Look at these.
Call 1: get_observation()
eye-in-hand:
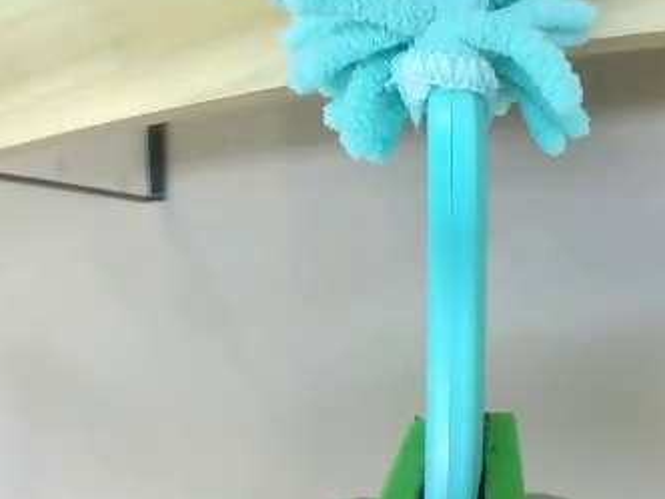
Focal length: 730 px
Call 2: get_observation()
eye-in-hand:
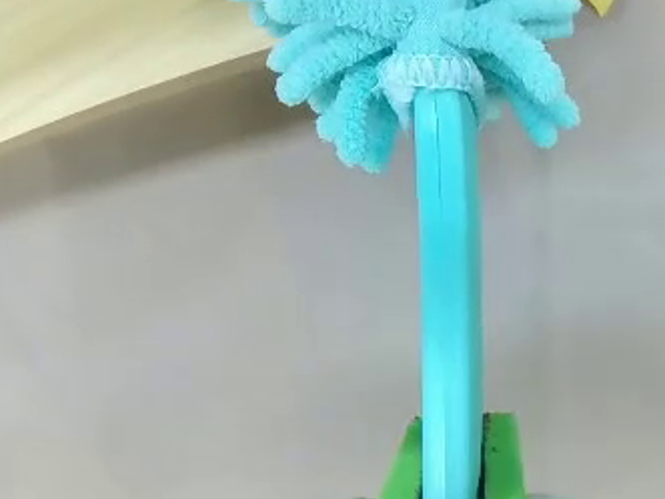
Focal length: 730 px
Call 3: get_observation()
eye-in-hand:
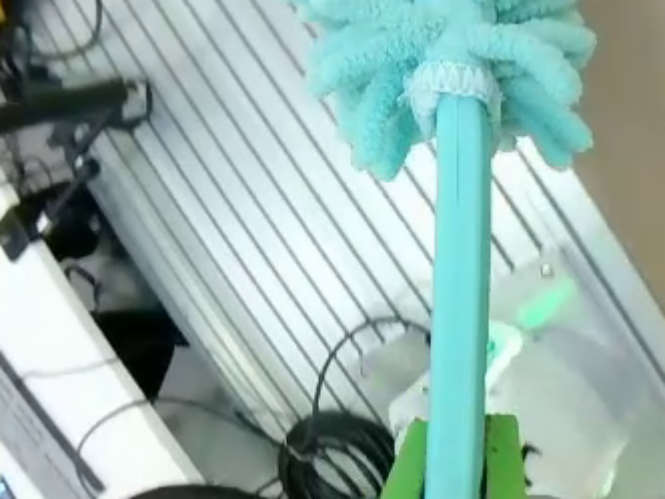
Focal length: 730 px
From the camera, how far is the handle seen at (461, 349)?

4.7 inches

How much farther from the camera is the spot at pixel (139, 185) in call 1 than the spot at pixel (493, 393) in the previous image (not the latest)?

4.3 inches

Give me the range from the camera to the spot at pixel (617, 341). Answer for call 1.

13.2 inches

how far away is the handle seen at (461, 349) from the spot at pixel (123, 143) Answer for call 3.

28.7 inches

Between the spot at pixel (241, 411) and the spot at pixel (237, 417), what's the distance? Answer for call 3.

0.4 inches

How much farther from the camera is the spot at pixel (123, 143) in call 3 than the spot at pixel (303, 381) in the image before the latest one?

14.6 inches

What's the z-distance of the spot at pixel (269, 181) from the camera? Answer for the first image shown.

17.1 inches

